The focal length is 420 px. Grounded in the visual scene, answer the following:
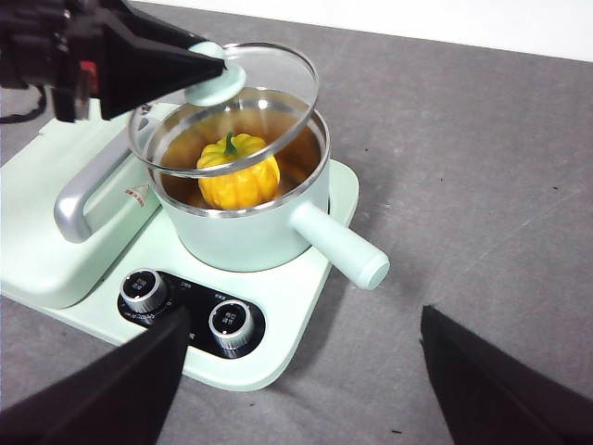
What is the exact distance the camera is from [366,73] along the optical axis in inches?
26.03

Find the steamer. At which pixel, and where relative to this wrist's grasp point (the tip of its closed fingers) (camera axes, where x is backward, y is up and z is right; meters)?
(251, 233), offset (-0.206, 0.020, -0.042)

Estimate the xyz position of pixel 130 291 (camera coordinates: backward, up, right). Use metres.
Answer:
(-0.346, -0.058, -0.143)

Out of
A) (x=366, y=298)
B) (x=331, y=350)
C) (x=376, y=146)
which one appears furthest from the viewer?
(x=376, y=146)

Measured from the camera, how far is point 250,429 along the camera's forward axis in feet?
1.131

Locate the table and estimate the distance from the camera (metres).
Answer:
(482, 185), 0.498 metres

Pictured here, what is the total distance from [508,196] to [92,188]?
43.6 cm

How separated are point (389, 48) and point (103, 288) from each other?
578 mm

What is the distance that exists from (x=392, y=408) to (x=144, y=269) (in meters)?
0.239

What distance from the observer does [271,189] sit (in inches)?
15.81

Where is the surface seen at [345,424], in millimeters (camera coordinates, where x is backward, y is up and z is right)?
(-344, -166, 34)

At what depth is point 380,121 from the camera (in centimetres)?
58.5

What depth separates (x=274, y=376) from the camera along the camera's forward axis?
32.2 cm

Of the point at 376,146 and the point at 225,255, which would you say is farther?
the point at 376,146

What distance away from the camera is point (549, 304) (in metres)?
0.398

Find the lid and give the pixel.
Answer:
(279, 78)

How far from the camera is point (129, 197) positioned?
396mm

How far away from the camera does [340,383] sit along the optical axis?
14.34 inches

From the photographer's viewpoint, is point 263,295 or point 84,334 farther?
point 84,334

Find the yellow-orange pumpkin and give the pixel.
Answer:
(238, 177)

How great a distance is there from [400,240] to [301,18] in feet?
1.702
